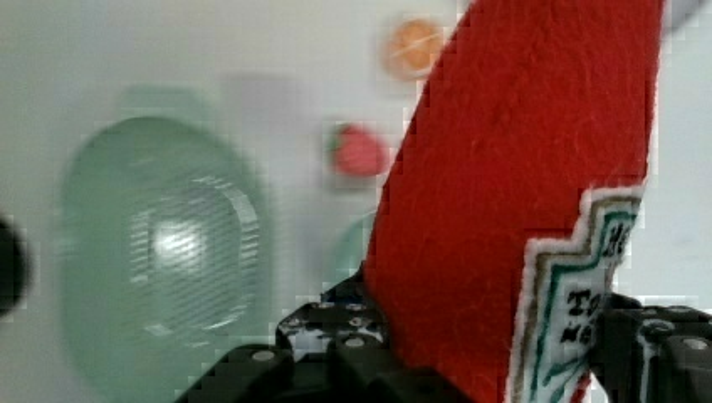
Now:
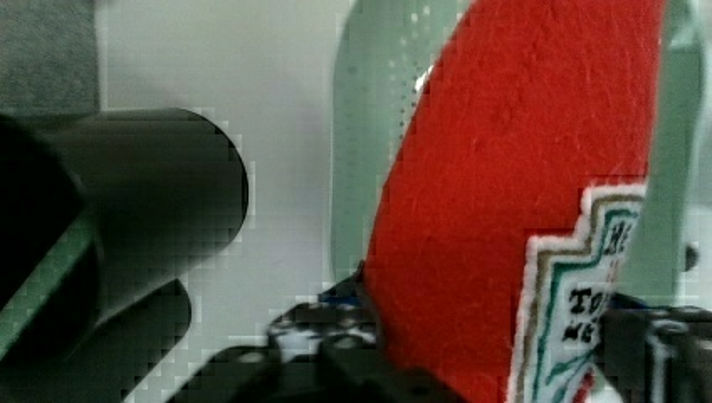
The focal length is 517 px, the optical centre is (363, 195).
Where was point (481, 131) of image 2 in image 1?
moved
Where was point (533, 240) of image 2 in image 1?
moved
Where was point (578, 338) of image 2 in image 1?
moved
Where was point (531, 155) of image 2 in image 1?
moved
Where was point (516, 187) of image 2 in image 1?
moved
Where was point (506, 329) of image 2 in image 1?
moved
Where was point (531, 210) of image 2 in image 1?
moved
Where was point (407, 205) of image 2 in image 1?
moved
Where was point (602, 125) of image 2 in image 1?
moved
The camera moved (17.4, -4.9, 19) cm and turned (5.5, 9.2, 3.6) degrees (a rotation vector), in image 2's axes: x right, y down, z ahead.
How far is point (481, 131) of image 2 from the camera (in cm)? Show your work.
Same point in image 1: it moved, so can't triangulate
Depth ~ 12.1 cm
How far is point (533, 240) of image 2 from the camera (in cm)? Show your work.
Same point in image 1: it moved, so can't triangulate
Depth ~ 12.0 cm
